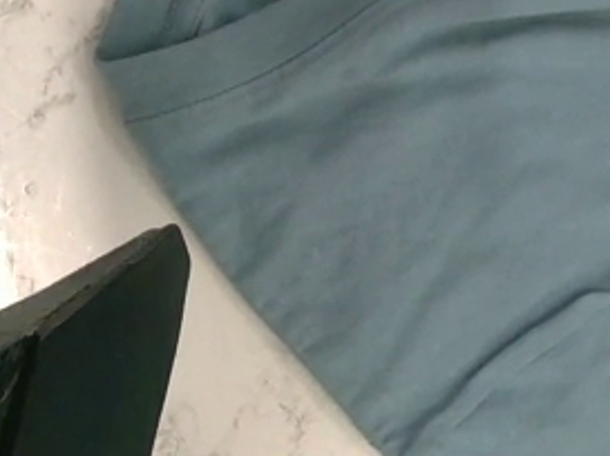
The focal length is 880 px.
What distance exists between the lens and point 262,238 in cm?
31.3

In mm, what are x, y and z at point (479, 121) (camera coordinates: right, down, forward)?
(66, -40, 325)

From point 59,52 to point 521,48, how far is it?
0.165 metres

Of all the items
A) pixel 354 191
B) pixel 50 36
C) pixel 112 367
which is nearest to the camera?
pixel 112 367

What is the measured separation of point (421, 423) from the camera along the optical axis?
1.092 ft

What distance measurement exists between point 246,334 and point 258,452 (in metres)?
0.043

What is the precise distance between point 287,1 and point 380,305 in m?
0.114

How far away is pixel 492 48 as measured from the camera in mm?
322

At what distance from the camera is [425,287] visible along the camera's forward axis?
327 millimetres

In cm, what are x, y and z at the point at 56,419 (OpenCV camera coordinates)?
(-2.7, 2.1, 10.3)

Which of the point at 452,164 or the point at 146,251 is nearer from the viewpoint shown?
the point at 146,251

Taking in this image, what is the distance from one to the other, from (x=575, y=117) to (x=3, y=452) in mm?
284

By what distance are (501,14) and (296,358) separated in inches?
5.82

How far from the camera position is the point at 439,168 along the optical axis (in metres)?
0.323

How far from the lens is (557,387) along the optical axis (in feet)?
1.130

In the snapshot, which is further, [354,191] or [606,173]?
[606,173]

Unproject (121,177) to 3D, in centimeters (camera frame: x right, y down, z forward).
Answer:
(-6.0, -1.7, 30.1)

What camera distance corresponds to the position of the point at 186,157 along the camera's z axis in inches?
11.92

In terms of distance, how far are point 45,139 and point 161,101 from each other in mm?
39

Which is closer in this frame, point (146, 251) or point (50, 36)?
point (146, 251)

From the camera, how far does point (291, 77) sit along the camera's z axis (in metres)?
0.306

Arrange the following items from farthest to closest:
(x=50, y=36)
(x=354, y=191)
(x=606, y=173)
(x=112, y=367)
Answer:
(x=606, y=173), (x=354, y=191), (x=50, y=36), (x=112, y=367)

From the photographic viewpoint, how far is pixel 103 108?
298mm
